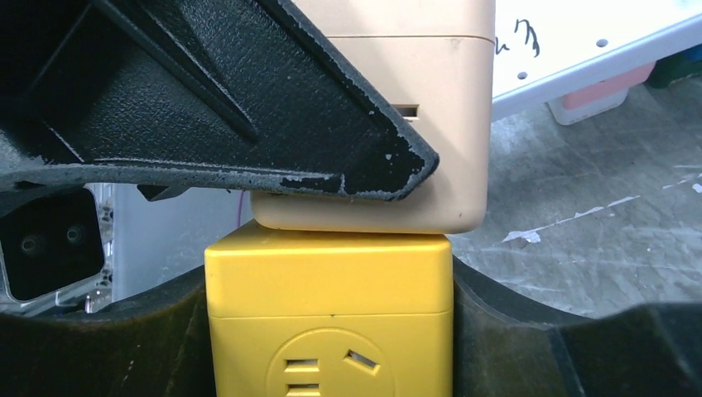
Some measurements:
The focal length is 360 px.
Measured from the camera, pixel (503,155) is thirty-six centimetres away.
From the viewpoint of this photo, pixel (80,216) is sixteen centimetres away.
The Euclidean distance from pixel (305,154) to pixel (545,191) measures thirty-two centimetres.
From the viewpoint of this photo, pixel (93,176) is seven centimetres away.
